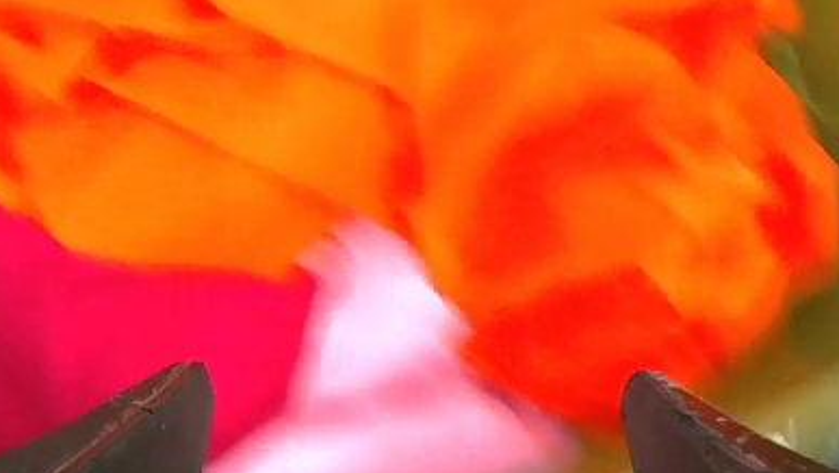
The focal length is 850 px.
<question>Is the orange cloth seen at (215, 5) located on the left relative to the gripper in this image?</question>
<answer>yep</answer>
<question>How far forward must the end effector still travel before its fingertips come level with the orange cloth seen at (215, 5)?</question>
<answer>approximately 12.9 cm</answer>
